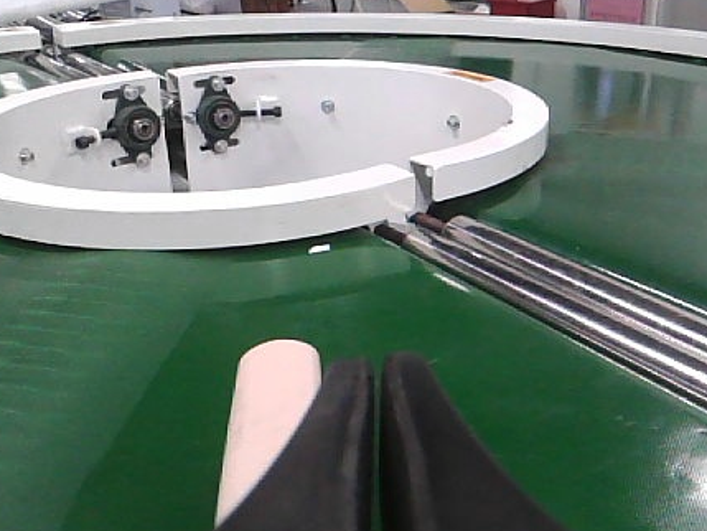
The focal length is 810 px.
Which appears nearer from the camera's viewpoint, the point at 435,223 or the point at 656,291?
the point at 656,291

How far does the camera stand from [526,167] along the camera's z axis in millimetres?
774

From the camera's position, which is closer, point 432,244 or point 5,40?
point 432,244

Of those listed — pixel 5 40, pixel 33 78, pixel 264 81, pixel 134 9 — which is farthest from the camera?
pixel 134 9

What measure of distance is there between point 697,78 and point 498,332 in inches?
33.32

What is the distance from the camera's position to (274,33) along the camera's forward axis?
1670 millimetres

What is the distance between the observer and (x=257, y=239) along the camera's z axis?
2.043 ft

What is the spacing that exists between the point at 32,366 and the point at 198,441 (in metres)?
0.13

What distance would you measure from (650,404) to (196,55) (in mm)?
1206

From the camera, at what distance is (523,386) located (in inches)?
17.86

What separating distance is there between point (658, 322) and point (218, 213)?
1.036 feet

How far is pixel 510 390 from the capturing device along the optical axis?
45.1cm

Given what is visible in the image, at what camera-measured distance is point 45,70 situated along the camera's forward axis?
4.372 feet

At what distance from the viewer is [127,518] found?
36.9 cm

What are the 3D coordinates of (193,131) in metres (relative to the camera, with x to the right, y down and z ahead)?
(-0.218, -0.185, 1.117)

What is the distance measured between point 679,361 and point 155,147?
2.562ft

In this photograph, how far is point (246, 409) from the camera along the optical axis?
34.6 centimetres

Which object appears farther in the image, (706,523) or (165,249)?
(165,249)

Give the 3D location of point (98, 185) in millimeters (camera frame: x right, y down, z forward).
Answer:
(-320, -101, 1032)

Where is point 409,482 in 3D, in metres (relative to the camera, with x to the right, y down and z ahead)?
(0.006, 0.023, 0.087)

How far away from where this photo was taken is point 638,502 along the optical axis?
36.9cm

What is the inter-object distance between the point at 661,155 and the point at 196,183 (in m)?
0.62

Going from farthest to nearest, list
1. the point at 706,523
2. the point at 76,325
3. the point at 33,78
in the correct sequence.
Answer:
the point at 33,78, the point at 76,325, the point at 706,523
